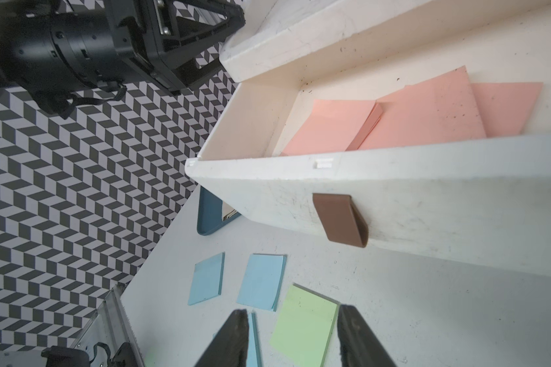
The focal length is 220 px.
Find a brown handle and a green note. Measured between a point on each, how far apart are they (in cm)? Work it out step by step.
Brown handle: at (339, 218), depth: about 11.1 cm
Green note: at (306, 327), depth: about 28.0 cm
Difference in the image plane: about 15.0 cm
Depth difference = 28.0 - 11.1 = 16.9 cm
Distance = sqrt(difference in the image plane^2 + depth difference^2) = sqrt(15.0^2 + 16.9^2) = 22.6 cm
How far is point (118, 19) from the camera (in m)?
0.17
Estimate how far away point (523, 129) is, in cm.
11.5
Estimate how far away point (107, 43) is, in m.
0.20
